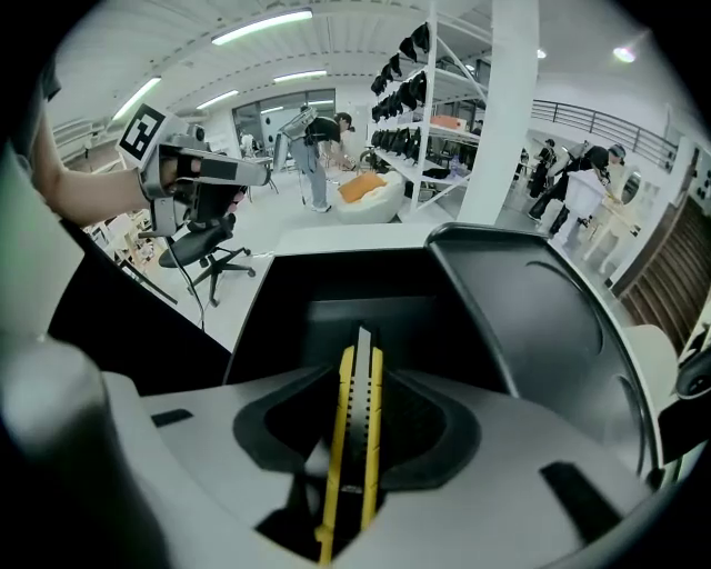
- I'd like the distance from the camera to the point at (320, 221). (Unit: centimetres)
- Approximately 201.9 centimetres.
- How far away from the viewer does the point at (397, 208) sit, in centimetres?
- Maybe 172.3 centimetres.
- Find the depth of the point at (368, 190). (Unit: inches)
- I'd estimate 74.6 inches.
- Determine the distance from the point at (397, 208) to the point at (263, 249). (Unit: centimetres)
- They're about 150.3 centimetres apart.
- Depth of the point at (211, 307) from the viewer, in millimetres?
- Somewhere near 1103 millimetres.
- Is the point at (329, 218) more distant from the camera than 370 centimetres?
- no
